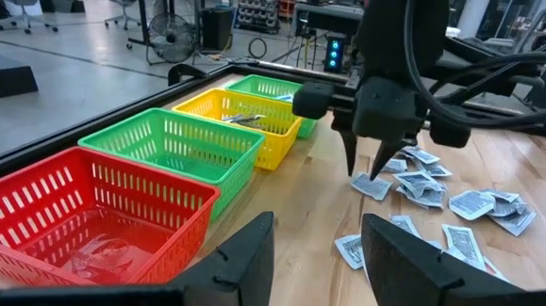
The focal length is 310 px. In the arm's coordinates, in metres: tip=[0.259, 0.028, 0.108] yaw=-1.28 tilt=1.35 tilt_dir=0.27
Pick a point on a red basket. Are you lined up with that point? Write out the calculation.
Red basket: at (98, 217)
Spot straight below the gripper: below the image
Offset right in the image ≈ -0.180 m
Offset up in the image ≈ 0.133 m
Image right, in the arm's axes = (cos(yaw), sin(yaw)) = (cos(-1.28), sin(-1.28)) = (0.287, -0.958)
Image up, in the arm's axes = (-sin(yaw), cos(yaw)) = (0.958, 0.287)
Move = offset right * image right + offset up * image up = -0.180 * (0.287, -0.958) + 0.133 * (0.958, 0.287) = (0.076, 0.211) m
Target = tip + move = (0.259, 0.028) + (0.076, 0.211) = (0.335, 0.239) m
Distance to move = sqrt(0.076^2 + 0.211^2) = 0.224 m
Lined up (within 0.02 m)? 0.224 >= 0.02, so no
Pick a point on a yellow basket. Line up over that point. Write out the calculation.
Yellow basket: at (218, 104)
Spot straight below the gripper: below the image
Offset right in the image ≈ -0.119 m
Offset up in the image ≈ 0.382 m
Image right, in the arm's axes = (cos(yaw), sin(yaw)) = (cos(-1.28), sin(-1.28)) = (0.287, -0.958)
Image up, in the arm's axes = (-sin(yaw), cos(yaw)) = (0.958, 0.287)
Move = offset right * image right + offset up * image up = -0.119 * (0.287, -0.958) + 0.382 * (0.958, 0.287) = (0.332, 0.224) m
Target = tip + move = (0.259, 0.028) + (0.332, 0.224) = (0.591, 0.252) m
Distance to move = sqrt(0.332^2 + 0.224^2) = 0.400 m
Lined up before moving (within 0.02 m)? 0.400 >= 0.02, so no
